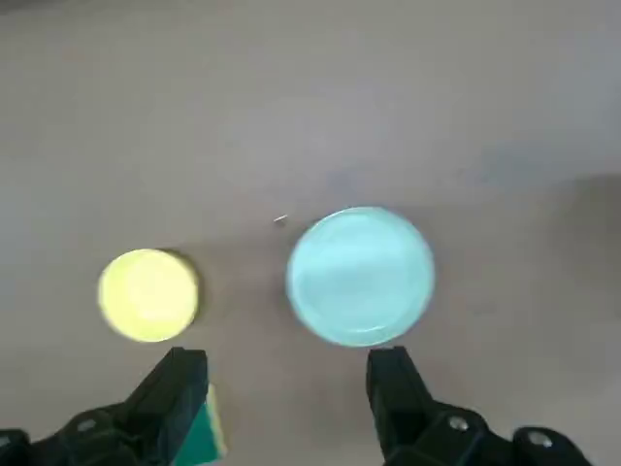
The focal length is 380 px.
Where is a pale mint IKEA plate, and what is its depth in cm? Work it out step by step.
Pixel: (361, 276)
Endpoints: (286, 276), (434, 276)
Size in the image = 434 - 286 = 148 px
True size ≈ 19.0 cm
Distance = focal length × true size / size in the image = 380 × 19.0 / 148 = 48.8 cm
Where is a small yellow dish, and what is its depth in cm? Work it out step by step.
Pixel: (147, 286)
Endpoints: (148, 249), (148, 341)
Size in the image = 341 - 249 = 92 px
True size ≈ 11.9 cm
Distance = focal length × true size / size in the image = 380 × 11.9 / 92 = 49.2 cm
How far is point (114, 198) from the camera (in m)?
0.49
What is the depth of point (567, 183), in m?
0.48
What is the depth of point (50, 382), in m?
0.52
